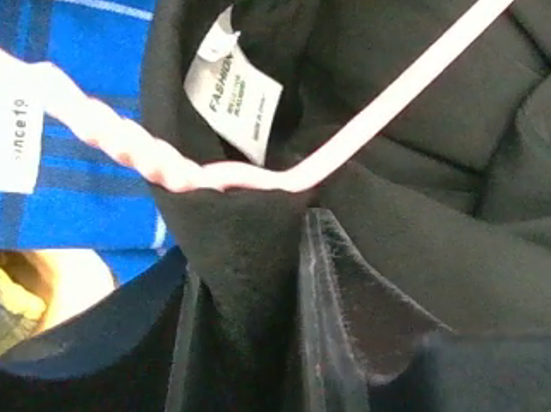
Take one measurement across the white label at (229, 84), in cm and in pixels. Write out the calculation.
Real span ≈ 3.1 cm
Endpoints: (201, 42), (267, 141)
Span in pixels = √((267 − 201)² + (141 − 42)²) = 119 px
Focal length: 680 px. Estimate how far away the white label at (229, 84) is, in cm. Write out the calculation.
Depth = focal length × real span / span in pixels = 680 × 3.1 / 119 = 17.7 cm
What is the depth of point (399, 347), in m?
0.075
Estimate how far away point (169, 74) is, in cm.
12.5
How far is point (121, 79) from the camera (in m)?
0.236
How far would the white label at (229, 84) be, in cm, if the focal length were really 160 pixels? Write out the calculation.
Depth = focal length × real span / span in pixels = 160 × 3.1 / 119 = 4.2 cm
